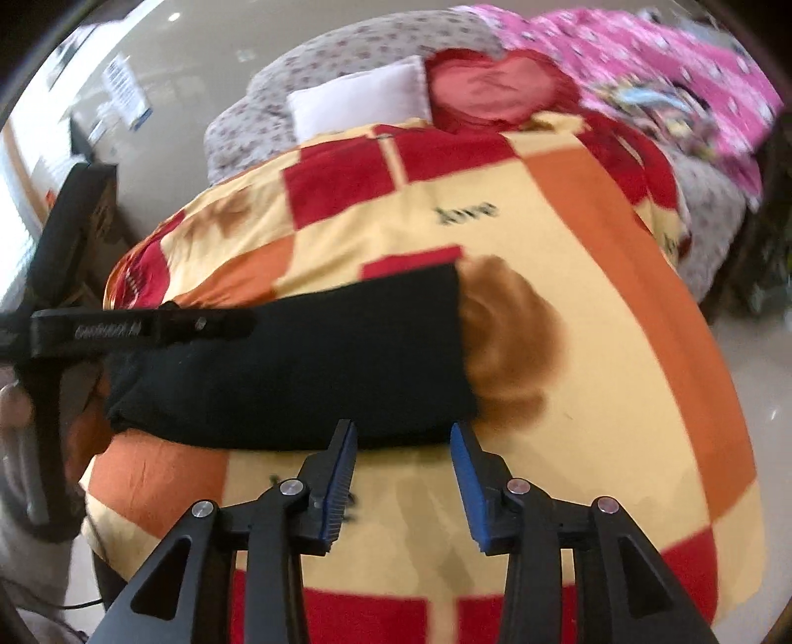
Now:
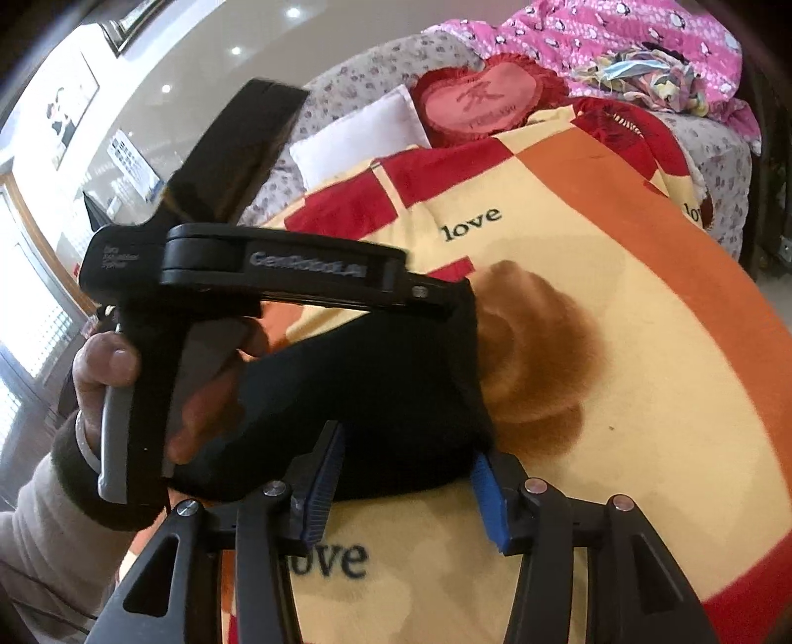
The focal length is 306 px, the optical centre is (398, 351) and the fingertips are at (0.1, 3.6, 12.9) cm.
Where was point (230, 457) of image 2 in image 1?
[218, 403]
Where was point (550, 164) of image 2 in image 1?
[552, 176]
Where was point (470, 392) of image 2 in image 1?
[454, 375]
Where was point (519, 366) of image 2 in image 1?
[496, 352]
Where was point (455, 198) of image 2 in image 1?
[456, 185]
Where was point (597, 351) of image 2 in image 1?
[564, 352]
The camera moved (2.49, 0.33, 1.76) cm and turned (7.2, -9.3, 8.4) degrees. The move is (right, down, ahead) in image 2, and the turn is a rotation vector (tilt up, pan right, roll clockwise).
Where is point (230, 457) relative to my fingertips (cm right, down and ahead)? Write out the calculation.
In image 1: (218, 403)
Lens distortion: noticeable, but triangulation still works here
Without the rotation = (218, 403) rotated by (-7.2, 9.3, -8.4) degrees = (286, 460)
Parallax in x = 286 − 230 = 56 px
Pixels from centre = 286 − 398 = -112 px
Depth = (focal length × move right − pixels from centre × move ahead) / parallax = (306 × 2.49 − (-112) × 1.76) / 56 = (761.94 − (-197.12)) / 56 = 959.06 / 56 = 17.1 cm
Right of the camera ≈ -11.1 cm
Down from the camera ≈ 7.0 cm
From the fingertips = (right, down, depth) − fingertips = (-11.1, 7.0, 17.1) − (0.1, 3.6, 12.9) = (-11.2, 3.4, 4.2) cm
Would closing now pinch that exact spot? no
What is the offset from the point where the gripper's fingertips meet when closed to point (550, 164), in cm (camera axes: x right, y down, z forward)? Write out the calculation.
In image 1: (552, 176)
Lens distortion: too large to triangulate
Depth by eye ≈ 21.4 cm
Right of the camera ≈ 13.8 cm
Down from the camera ≈ -16.9 cm
From the fingertips = (right, down, depth) − fingertips = (13.8, -16.9, 21.4) − (0.1, 3.6, 12.9) = (13.7, -20.5, 8.5) cm
Would closing now pinch that exact spot? no
